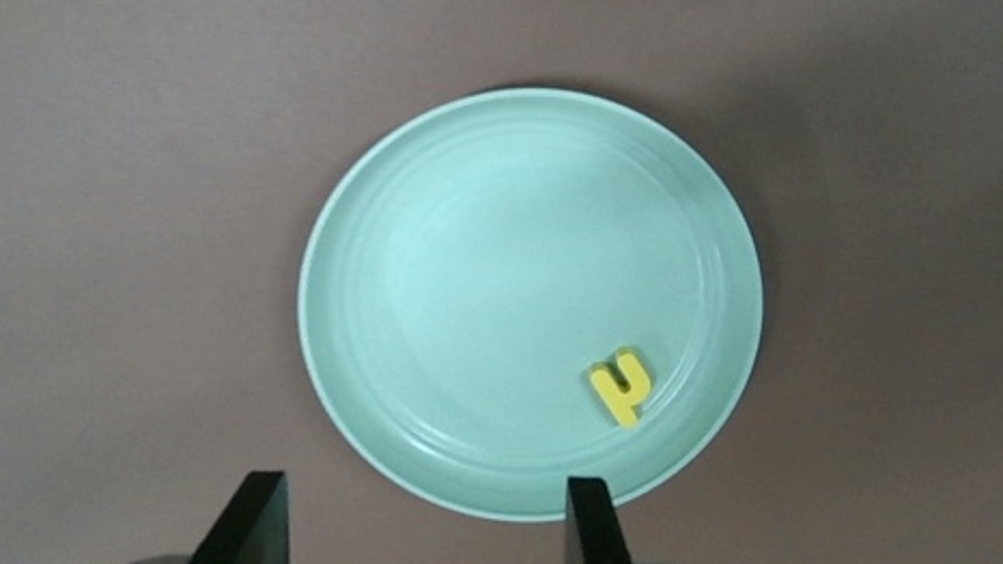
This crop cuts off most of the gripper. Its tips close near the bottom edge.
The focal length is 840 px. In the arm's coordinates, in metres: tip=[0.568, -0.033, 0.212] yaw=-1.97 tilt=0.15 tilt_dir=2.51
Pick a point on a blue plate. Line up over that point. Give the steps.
Blue plate: pixel (521, 237)
Where the gripper would land: (471, 251)
Offset right in the picture ≈ 0.022 m
Offset up in the picture ≈ 0.006 m
Picture right, in the arm's axes = (cos(yaw), sin(yaw)) = (cos(-1.97), sin(-1.97)) = (-0.389, -0.921)
Picture up, in the arm's axes = (-sin(yaw), cos(yaw)) = (0.921, -0.389)
Move = offset right × picture right + offset up × picture up = 0.022 × (-0.389, -0.921) + 0.006 × (0.921, -0.389) = (-0.003, -0.023) m
New position = tip + move = (0.568, -0.033) + (-0.003, -0.023) = (0.565, -0.056) m
Length of the move = √((-0.003)² + (-0.023)²) = 0.023 m
Lined up already (within 0.02 m)? 0.023 ≥ 0.02, so no
